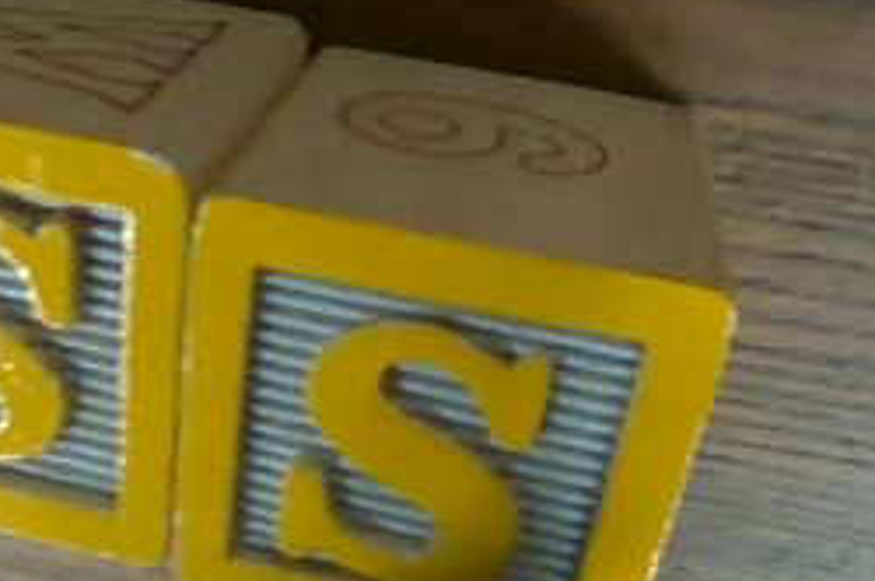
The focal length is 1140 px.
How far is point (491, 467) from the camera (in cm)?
6.7
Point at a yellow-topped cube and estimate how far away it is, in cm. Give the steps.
Position in the image: (467, 313)
Edges: (192, 308), (707, 411)
Size in pixels = sqrt((707 - 192)^2 + (411 - 308)^2) = 525 px
True size: about 2.9 cm
Depth = focal length * true size / size in pixels = 1140 * 2.9 / 525 = 6.3 cm
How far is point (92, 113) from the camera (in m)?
0.067
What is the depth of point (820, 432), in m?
0.095
